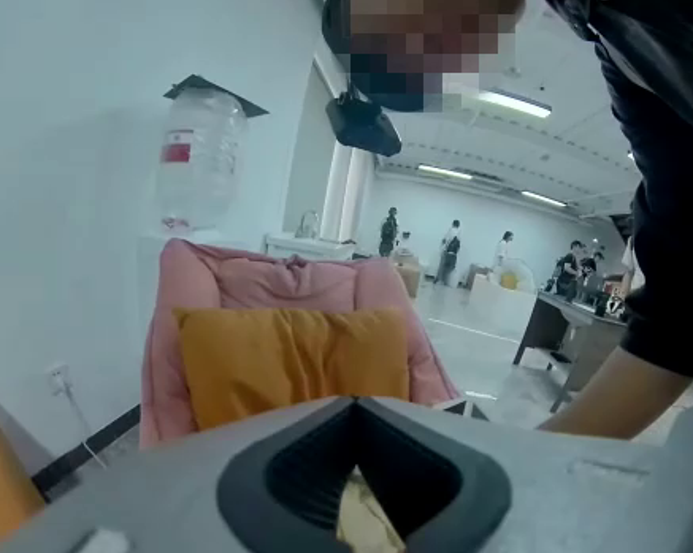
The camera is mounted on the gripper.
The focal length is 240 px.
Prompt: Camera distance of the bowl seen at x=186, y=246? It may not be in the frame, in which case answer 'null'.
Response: null

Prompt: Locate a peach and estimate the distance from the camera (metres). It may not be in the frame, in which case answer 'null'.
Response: null

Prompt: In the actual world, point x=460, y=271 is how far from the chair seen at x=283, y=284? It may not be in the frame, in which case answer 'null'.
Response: Approximately 4.85 m.

